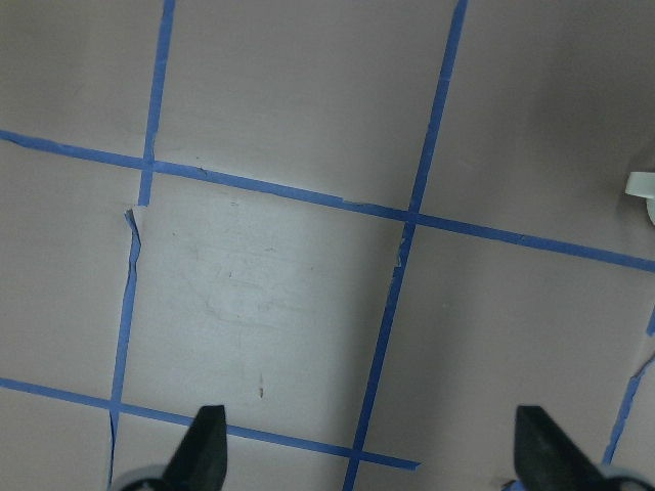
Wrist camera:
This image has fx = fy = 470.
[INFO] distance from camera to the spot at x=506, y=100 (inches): 16
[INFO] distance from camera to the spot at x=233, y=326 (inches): 18
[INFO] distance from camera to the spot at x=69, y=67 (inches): 16
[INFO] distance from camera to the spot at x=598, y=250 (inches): 17
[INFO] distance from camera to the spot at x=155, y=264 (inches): 17
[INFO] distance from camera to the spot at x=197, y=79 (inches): 16
